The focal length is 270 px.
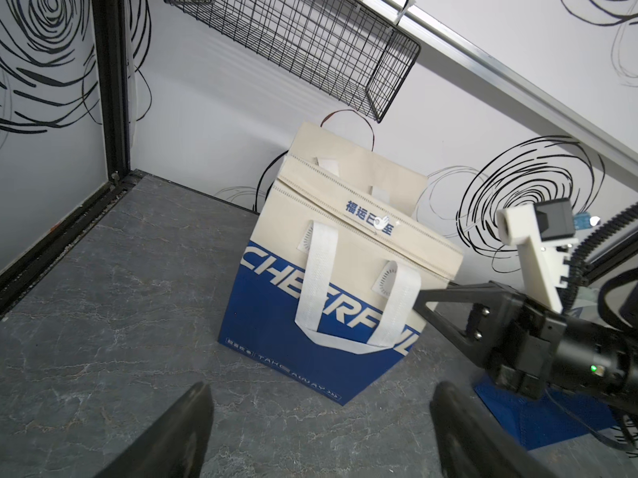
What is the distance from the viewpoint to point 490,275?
0.783 m

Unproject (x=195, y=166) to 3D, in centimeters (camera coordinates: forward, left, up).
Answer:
(57.4, 26.3, 14.5)

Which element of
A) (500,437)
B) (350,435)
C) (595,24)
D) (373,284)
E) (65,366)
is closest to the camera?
(500,437)

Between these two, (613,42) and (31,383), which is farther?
(613,42)

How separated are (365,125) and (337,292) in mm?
392

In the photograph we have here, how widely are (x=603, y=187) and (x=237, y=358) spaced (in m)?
0.858

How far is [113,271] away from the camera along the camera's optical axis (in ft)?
1.252

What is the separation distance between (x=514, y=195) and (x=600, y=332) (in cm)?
51.2

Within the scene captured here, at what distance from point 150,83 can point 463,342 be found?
0.614 m

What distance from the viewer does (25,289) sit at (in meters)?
0.328

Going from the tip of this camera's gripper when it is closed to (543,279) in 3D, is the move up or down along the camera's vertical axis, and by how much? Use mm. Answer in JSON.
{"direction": "up", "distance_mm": 21}

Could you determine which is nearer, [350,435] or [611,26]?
[350,435]

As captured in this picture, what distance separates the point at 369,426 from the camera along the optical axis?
38.0 cm

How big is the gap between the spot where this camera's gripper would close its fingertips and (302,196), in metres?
0.176

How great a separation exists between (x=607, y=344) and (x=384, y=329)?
0.564ft

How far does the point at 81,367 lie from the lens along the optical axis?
0.294 meters

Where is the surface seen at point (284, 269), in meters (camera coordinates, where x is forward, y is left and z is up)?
(0.264, 0.033, -0.029)

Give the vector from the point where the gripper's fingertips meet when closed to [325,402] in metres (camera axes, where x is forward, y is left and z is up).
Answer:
(0.283, -0.009, -0.167)

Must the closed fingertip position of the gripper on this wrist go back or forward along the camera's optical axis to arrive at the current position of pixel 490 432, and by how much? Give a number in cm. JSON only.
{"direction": "back", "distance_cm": 2.8}

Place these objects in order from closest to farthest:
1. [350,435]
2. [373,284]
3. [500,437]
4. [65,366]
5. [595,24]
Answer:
[500,437] → [373,284] → [65,366] → [350,435] → [595,24]

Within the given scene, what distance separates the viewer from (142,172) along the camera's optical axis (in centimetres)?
55.2

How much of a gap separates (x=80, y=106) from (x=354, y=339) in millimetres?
524

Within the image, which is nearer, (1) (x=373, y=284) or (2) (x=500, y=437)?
(2) (x=500, y=437)

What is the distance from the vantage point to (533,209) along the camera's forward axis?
21.8 cm

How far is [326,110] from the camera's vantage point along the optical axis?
524mm

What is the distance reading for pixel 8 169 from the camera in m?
0.334

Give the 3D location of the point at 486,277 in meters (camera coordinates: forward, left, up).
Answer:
(0.789, -0.498, -0.108)
